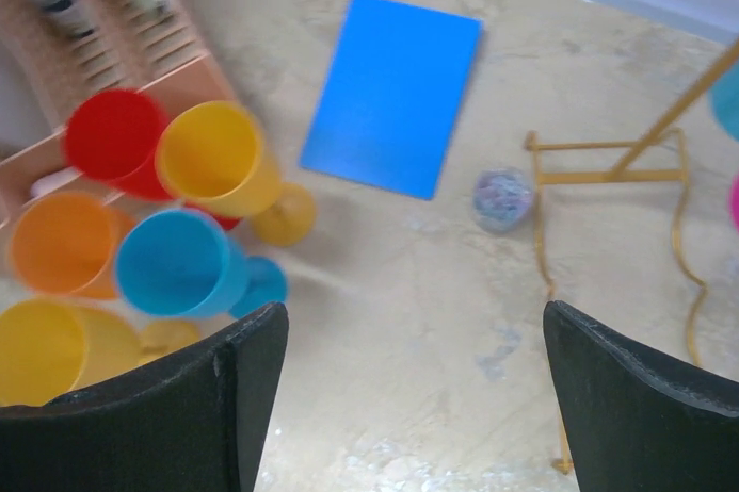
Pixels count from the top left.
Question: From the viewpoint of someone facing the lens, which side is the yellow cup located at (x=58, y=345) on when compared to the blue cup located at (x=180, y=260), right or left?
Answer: right

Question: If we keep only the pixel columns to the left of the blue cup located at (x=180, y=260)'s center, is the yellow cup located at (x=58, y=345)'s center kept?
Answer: yes

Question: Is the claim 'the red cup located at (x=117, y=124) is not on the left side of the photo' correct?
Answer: no

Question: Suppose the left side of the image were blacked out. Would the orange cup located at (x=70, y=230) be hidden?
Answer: yes

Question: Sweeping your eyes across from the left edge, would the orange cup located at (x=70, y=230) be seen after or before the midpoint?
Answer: before

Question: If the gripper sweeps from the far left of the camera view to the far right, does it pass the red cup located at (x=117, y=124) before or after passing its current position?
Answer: before

